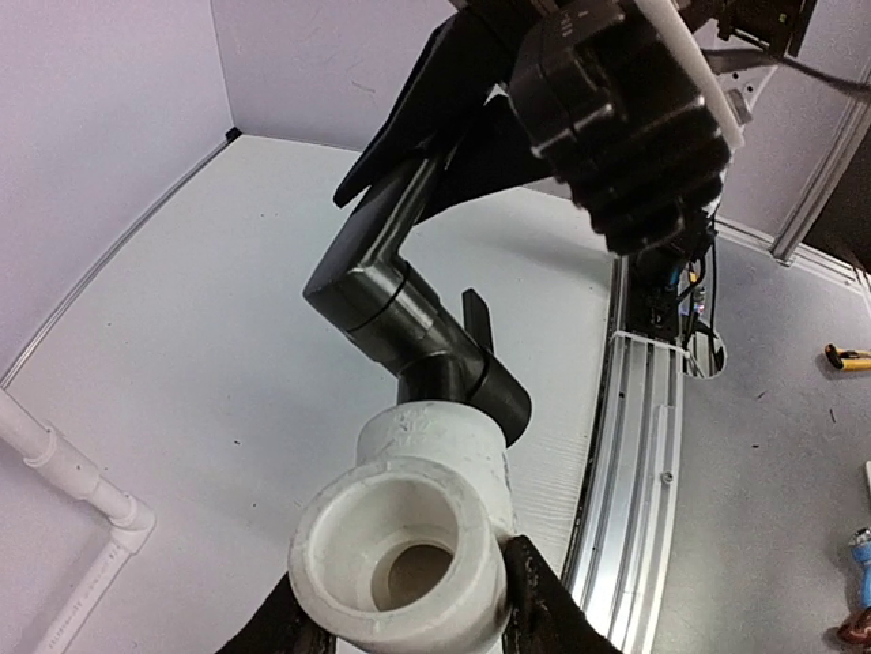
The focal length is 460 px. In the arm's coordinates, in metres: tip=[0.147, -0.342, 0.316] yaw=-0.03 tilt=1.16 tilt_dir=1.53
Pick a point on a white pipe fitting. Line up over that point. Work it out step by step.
White pipe fitting: at (398, 568)
Where the gripper would land: (425, 553)
Error right in the picture ≈ -0.006 m
Error up in the picture ≈ -0.004 m
Picture right, in the arm's axes = (cos(yaw), sin(yaw)) = (cos(-0.03), sin(-0.03)) = (1.000, -0.030)
Picture up, in the arm's axes = (-sin(yaw), cos(yaw)) = (0.030, 1.000)
Move = error right × picture right + error up × picture up = -0.006 × (1.000, -0.030) + (-0.004) × (0.030, 1.000) = (-0.006, -0.004) m
Goal = tip + move = (0.147, -0.342) + (-0.006, -0.004) = (0.141, -0.346) m
Length of the move = √((-0.006)² + (-0.004)²) = 0.007 m
Lined up before the move (within 0.02 m)? 0.007 < 0.02, so yes
